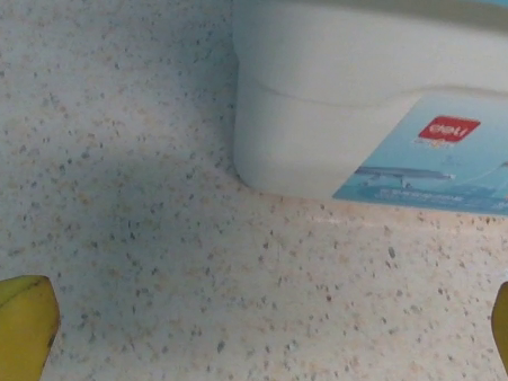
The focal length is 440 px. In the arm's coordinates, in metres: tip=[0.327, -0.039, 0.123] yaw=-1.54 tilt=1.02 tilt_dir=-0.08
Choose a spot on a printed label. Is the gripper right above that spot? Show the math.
Printed label: at (492, 173)
Going straight down, the gripper lands at: (226, 353)
Offset right in the image ≈ 0.093 m
Offset up in the image ≈ 0.059 m
Image right, in the arm's axes = (cos(yaw), sin(yaw)) = (cos(-1.54), sin(-1.54)) = (0.031, -1.000)
Image up, in the arm's axes = (-sin(yaw), cos(yaw)) = (1.000, 0.031)
Move = offset right * image right + offset up * image up = 0.093 * (0.031, -1.000) + 0.059 * (1.000, 0.031) = (0.062, -0.091) m
Target = tip + move = (0.327, -0.039) + (0.062, -0.091) = (0.389, -0.130) m
Length of the move = sqrt(0.062^2 + (-0.091)^2) = 0.110 m
Lined up (within 0.02 m)? 0.110 >= 0.02, so no
